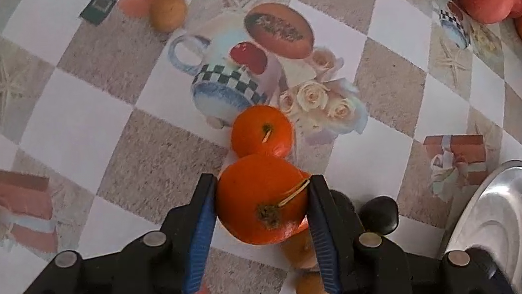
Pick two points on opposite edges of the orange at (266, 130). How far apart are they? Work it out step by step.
Actual size ≈ 3.6 cm
Edges: (232, 130), (293, 131)
Size in the image = sqrt((293 - 232)^2 + (131 - 130)^2) = 61 px
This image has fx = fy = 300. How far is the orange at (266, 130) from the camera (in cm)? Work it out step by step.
Distance from the camera = focal length * actual size / size in the image = 300 * 3.6 / 61 = 17.7 cm
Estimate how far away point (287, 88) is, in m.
0.209
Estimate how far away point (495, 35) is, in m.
0.290
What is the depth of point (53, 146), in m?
0.163
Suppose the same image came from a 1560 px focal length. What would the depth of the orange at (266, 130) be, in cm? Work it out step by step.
Distance from the camera = focal length * actual size / size in the image = 1560 * 3.6 / 61 = 92.1 cm
